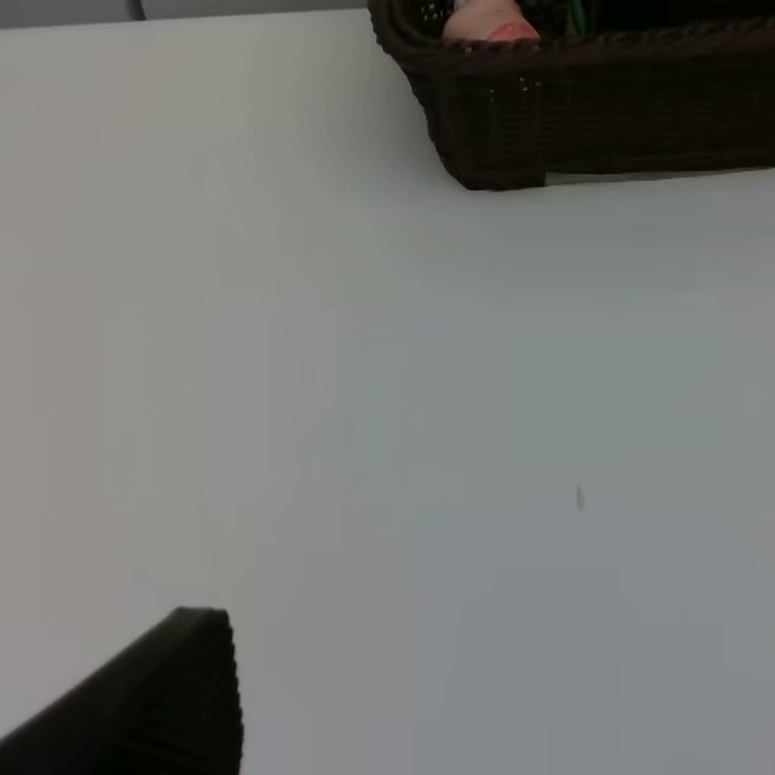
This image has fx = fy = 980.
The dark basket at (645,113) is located 40.5 cm from the end effector's fingertips.
